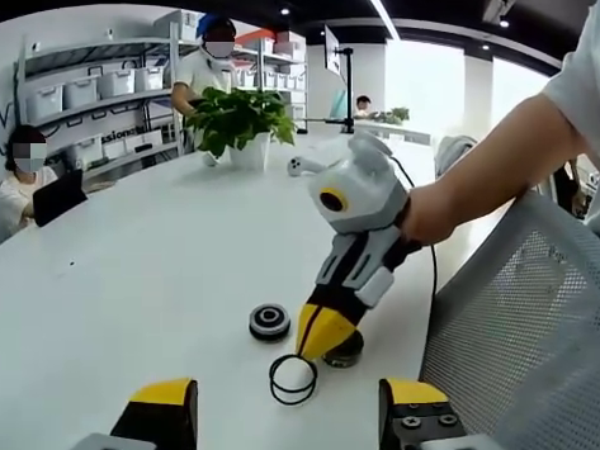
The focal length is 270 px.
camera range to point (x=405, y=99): 451.0 centimetres
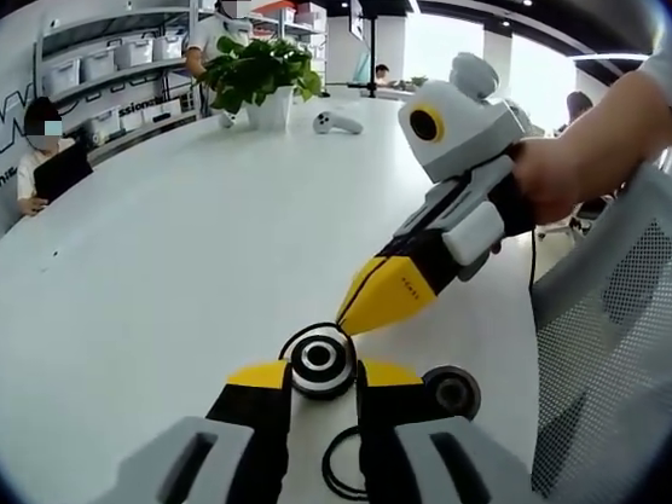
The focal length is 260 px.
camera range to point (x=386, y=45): 377.2 centimetres
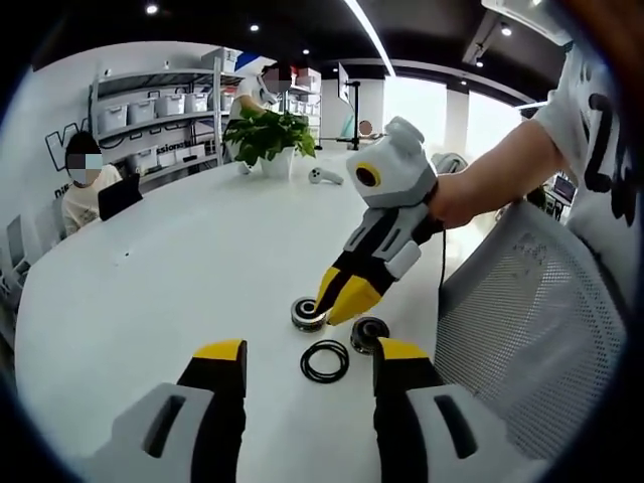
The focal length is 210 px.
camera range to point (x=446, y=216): 19.7 centimetres
